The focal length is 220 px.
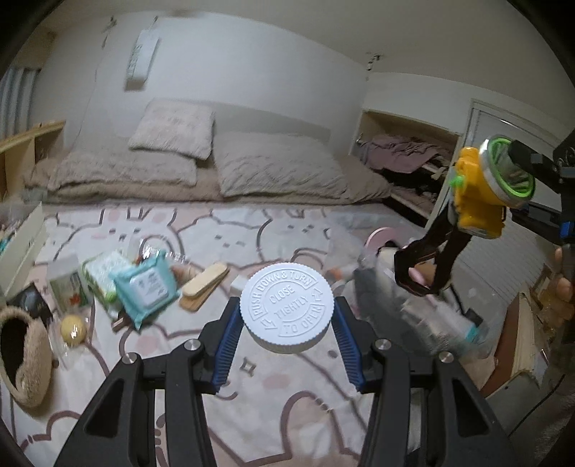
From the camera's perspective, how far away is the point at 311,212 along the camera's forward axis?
928 mm

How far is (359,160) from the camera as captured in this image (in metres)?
1.392

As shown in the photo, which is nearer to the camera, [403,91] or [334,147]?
[403,91]

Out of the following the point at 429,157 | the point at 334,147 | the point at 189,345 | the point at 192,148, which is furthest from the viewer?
the point at 334,147

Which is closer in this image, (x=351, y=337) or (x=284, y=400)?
(x=351, y=337)

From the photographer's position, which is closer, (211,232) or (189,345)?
(189,345)

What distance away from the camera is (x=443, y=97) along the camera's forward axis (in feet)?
2.582

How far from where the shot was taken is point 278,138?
1.092 meters

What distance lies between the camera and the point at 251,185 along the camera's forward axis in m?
0.896

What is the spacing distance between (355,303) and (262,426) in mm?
262

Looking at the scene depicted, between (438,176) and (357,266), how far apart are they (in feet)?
3.269

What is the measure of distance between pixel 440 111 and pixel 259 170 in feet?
3.537

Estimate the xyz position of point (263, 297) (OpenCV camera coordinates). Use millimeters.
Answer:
(-11, 27, 113)

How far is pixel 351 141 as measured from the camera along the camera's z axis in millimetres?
1495

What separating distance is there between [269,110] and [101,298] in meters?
1.254

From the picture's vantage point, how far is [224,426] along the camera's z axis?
0.711 feet

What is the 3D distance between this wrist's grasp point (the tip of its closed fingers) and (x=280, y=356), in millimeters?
272

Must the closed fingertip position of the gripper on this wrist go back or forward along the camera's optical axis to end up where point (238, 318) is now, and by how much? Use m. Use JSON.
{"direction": "back", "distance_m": 0.022}

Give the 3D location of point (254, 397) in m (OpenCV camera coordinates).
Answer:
(-0.046, 0.226, 0.270)

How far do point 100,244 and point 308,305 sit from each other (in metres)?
0.620

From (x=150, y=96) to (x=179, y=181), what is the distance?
61.1 cm

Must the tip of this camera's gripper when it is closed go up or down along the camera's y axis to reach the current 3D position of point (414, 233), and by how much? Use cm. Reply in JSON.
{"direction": "up", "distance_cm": 6.6}

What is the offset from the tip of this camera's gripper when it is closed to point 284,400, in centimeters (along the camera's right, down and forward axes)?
(-0.1, 19.9, 14.6)

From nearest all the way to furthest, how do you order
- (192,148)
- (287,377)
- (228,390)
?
(228,390) < (287,377) < (192,148)

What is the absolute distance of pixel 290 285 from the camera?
0.117m

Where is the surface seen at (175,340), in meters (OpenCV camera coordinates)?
(-0.189, 0.163, 0.322)

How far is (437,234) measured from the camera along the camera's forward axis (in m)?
0.187
